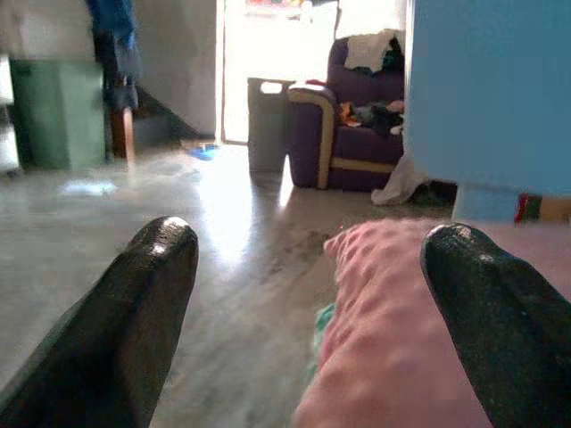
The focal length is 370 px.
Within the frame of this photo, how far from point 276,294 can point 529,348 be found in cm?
89.7

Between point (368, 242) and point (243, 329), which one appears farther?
point (243, 329)

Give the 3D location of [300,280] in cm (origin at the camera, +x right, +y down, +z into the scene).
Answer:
(2.4, 18.1, 101.6)

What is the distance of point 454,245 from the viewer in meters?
0.09

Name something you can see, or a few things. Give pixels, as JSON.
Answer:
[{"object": "green bin", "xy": [58, 112]}, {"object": "purple armchair", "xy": [351, 134]}]

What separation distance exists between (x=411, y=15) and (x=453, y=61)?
0.05m

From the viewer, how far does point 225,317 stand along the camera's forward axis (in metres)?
0.83

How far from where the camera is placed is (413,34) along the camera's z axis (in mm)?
299

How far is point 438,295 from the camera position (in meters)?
0.10

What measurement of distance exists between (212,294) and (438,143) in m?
0.73

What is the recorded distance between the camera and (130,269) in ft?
0.23

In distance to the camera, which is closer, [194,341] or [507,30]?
[507,30]

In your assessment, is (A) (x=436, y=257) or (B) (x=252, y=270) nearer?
(A) (x=436, y=257)

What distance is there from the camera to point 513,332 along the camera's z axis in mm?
66

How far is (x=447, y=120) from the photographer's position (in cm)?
30.6

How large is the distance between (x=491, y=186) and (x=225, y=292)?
73.8 cm

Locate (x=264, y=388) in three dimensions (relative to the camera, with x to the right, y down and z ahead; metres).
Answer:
(-0.048, 0.308, 0.650)

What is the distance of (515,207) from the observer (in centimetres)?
31.7
